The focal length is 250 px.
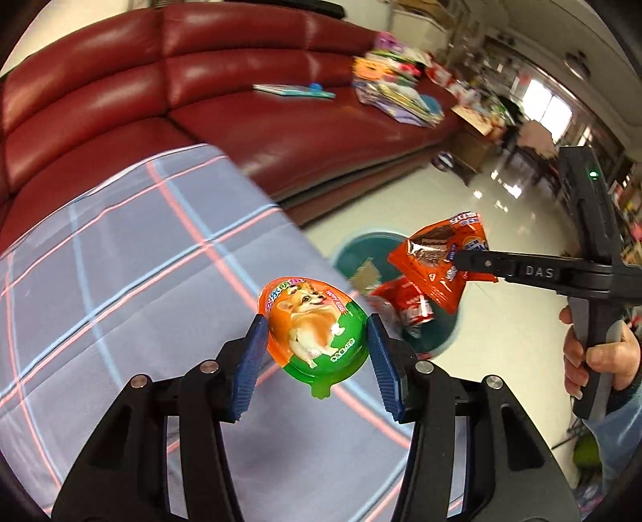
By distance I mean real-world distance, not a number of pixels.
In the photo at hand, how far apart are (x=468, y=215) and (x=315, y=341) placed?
0.565 ft

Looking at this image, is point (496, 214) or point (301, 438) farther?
point (496, 214)

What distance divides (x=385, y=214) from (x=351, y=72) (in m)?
0.88

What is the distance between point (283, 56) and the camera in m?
0.86

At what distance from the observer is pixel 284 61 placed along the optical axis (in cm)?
86.9

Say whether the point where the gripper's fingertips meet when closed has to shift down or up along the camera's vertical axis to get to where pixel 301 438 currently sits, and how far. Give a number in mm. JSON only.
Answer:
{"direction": "down", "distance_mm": 114}

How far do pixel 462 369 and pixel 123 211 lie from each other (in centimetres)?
104.7

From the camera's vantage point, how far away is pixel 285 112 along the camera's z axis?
0.70 metres

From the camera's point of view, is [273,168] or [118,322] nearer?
[118,322]

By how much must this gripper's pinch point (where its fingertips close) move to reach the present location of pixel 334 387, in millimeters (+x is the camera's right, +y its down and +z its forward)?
(15, 79, 71)

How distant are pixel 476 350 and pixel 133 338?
1.05 m

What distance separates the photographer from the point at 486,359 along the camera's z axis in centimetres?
77.3

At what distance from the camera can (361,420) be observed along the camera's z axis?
185mm

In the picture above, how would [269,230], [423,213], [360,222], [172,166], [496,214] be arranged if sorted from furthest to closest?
[496,214]
[423,213]
[360,222]
[172,166]
[269,230]

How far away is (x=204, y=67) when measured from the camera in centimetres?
65.8

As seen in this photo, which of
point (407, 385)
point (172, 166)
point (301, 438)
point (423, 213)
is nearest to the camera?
point (407, 385)

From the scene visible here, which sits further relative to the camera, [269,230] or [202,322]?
[269,230]

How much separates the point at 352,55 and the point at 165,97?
1096 millimetres

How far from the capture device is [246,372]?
79mm

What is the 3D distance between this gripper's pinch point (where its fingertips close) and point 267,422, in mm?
116

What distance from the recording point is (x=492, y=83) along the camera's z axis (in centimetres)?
245.3

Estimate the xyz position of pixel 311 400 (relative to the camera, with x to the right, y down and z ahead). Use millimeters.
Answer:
(-5, 121, 191)

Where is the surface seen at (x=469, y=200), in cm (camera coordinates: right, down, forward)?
(111.6, -44.0, 153.6)

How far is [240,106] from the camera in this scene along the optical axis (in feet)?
2.27

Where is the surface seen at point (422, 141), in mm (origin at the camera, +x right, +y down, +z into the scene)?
(501, -568, 1015)

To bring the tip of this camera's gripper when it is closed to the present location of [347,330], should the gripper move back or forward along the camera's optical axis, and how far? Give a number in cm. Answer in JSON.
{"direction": "back", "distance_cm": 2.2}
